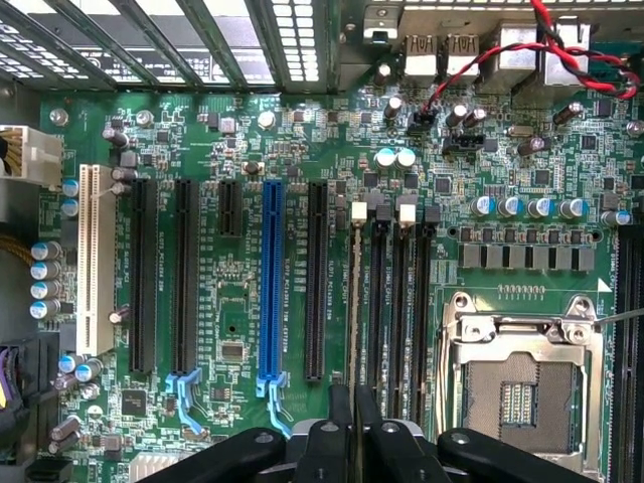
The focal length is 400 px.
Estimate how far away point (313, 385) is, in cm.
18.8
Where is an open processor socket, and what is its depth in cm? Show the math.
Position in the image: (518, 386)
Edge pixels: (439, 382), (601, 387)
Apparent size = √((601 − 439)² + (387 − 382)²) = 162 px
True size ≈ 7.7 cm
Depth = focal length × true size ÷ apparent size = 400 × 7.7 ÷ 162 = 19.0 cm
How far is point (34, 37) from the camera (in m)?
0.142
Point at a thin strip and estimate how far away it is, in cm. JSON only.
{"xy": [354, 303], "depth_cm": 18.4}
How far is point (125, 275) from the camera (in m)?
0.189
